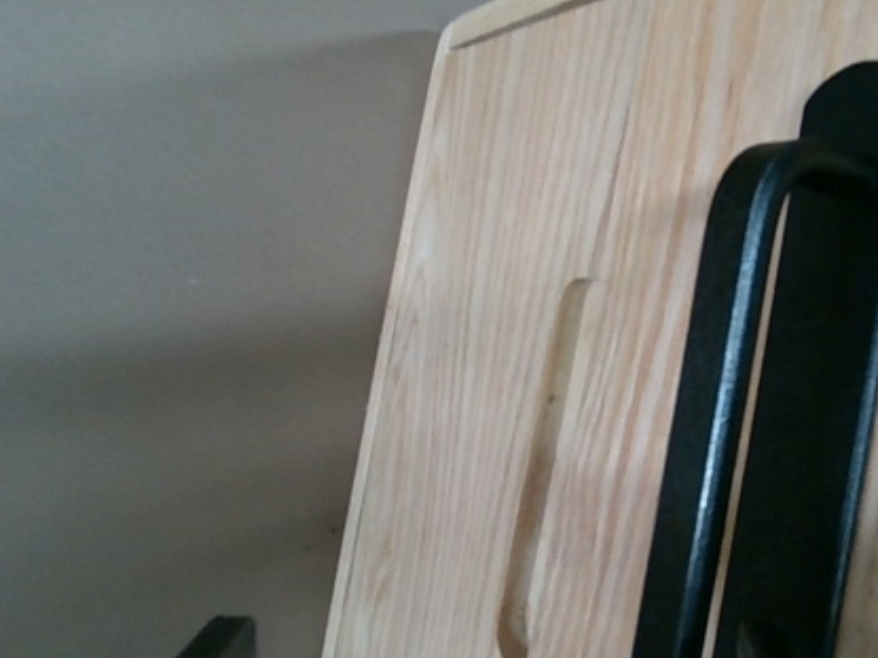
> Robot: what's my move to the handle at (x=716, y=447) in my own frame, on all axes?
4.2 cm right; 3.3 cm up; 0.9 cm back
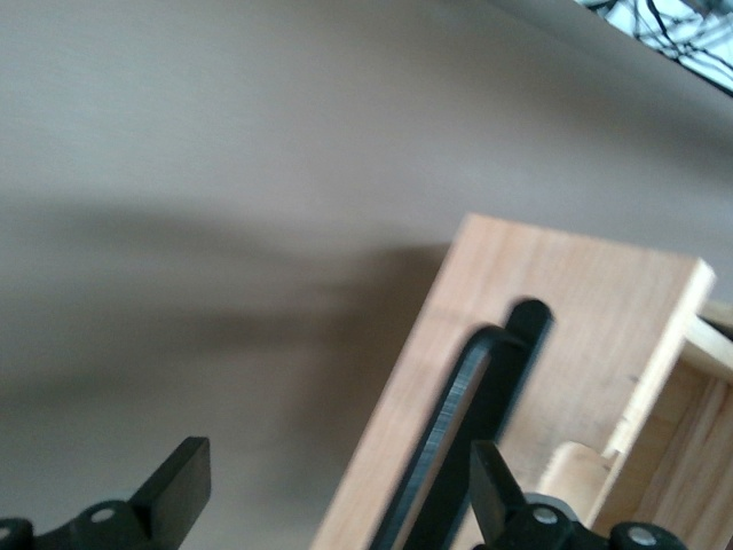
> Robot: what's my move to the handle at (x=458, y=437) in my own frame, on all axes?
5.5 cm right; 3.0 cm down; 4.3 cm forward
